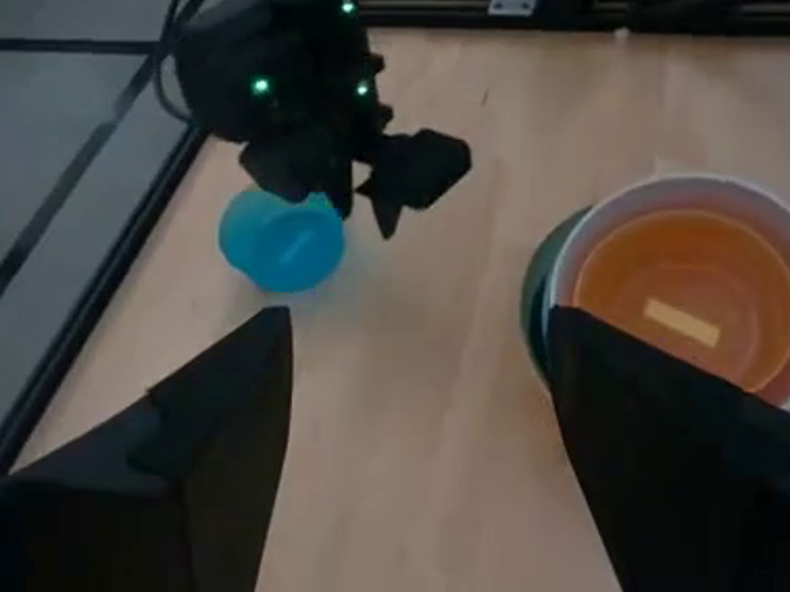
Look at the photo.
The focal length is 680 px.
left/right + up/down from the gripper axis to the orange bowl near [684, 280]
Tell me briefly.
Move 191 mm right and 123 mm down.

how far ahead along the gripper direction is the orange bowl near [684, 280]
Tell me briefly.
Estimated 290 mm.

